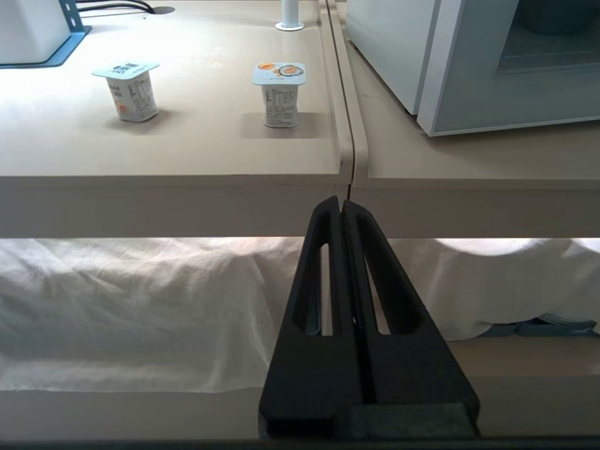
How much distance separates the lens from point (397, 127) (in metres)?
0.517

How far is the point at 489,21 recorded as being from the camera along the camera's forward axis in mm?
399

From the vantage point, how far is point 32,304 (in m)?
0.779

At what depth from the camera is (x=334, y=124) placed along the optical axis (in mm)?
484

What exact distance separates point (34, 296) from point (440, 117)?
2.542 feet

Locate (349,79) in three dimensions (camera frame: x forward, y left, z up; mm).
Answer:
(565, -68, 201)

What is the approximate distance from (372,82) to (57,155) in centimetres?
43.0

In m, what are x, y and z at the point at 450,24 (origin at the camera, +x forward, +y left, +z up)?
(0.405, -0.150, 0.199)

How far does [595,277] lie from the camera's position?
28.33 inches

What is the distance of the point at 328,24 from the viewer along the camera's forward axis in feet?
2.419

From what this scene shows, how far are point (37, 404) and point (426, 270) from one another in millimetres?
835

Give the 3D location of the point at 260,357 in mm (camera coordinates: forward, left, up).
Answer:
(767, 74, -249)

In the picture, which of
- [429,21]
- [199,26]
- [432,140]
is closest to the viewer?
[429,21]

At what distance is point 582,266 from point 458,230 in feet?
1.251

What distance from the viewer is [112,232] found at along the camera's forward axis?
498 mm

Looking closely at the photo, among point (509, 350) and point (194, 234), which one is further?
point (509, 350)

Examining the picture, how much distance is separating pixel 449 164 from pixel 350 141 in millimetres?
117

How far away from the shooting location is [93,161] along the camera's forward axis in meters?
0.459

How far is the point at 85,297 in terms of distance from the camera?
765 millimetres

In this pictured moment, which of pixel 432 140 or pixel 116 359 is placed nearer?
pixel 432 140

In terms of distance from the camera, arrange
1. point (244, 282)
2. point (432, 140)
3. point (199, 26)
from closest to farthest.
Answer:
point (432, 140) < point (244, 282) < point (199, 26)

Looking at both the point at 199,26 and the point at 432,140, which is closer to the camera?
the point at 432,140

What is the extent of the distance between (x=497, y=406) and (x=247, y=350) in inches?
22.66
